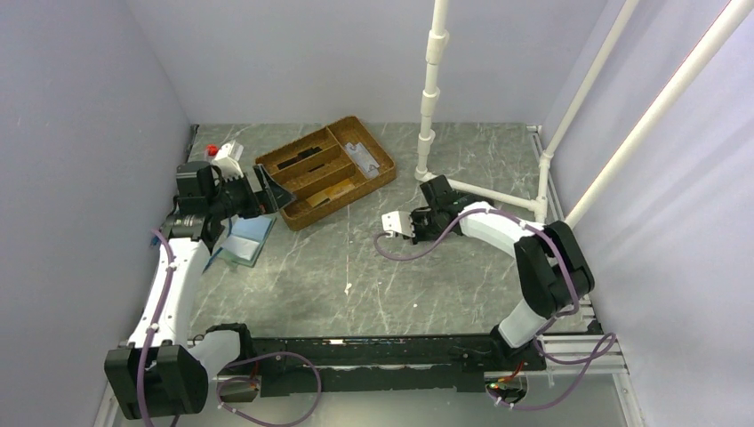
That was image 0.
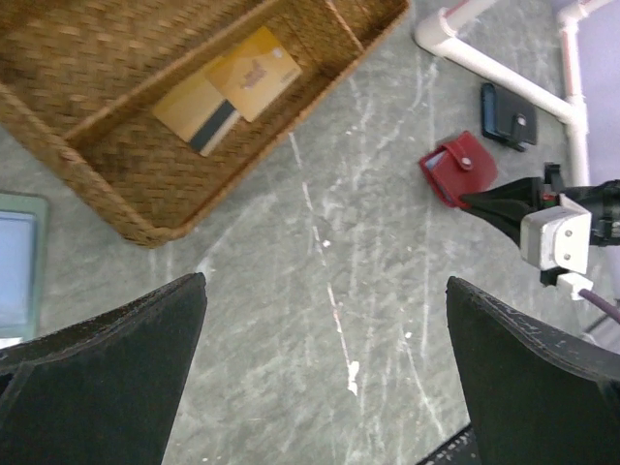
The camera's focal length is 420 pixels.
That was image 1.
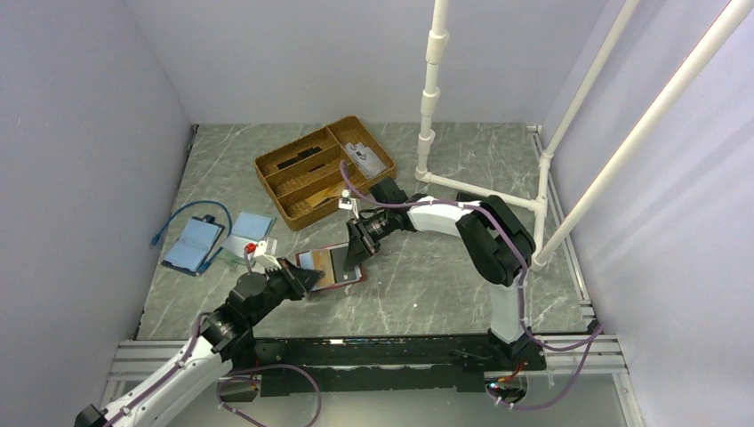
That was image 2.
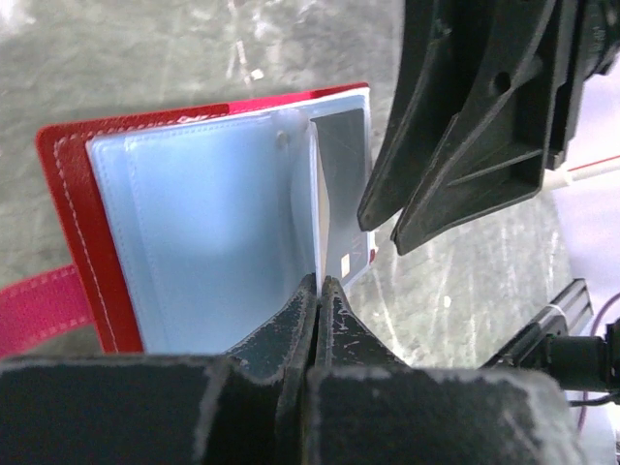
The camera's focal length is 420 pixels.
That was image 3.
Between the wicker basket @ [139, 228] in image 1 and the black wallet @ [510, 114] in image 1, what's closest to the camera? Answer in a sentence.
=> It looks like the wicker basket is nearer.
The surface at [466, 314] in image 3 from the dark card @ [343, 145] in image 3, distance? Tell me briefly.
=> Straight line: 0.265 metres.
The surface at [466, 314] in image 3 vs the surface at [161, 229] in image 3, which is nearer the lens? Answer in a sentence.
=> The surface at [161, 229] in image 3 is in front.
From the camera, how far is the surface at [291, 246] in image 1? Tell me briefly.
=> About 0.390 metres.
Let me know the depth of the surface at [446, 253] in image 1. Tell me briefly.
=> 0.497 metres.
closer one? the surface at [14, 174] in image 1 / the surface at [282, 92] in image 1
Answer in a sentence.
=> The surface at [14, 174] in image 1 is nearer.
